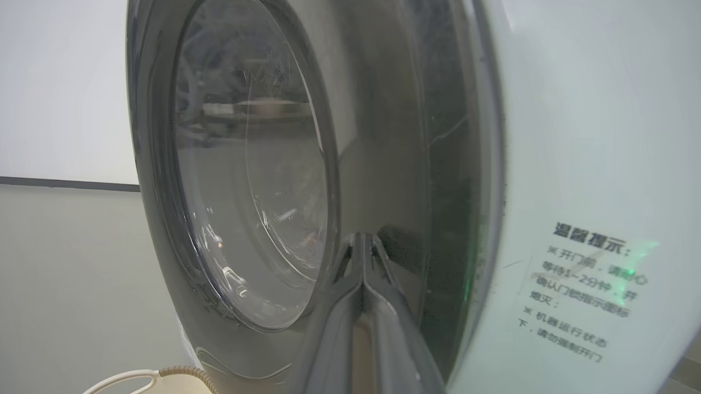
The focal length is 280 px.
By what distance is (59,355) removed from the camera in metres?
0.491

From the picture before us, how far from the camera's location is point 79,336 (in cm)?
53.6

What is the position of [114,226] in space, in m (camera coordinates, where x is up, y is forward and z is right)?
(-0.105, 0.953, -0.830)

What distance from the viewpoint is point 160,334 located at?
0.565 meters

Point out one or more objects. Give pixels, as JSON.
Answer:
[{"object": "washing machine door", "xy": [241, 162]}]

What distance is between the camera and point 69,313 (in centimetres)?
59.2

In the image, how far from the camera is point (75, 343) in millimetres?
522

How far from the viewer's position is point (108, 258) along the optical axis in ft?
2.617

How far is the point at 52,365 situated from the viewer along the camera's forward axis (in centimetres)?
46.9

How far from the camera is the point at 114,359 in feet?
1.644
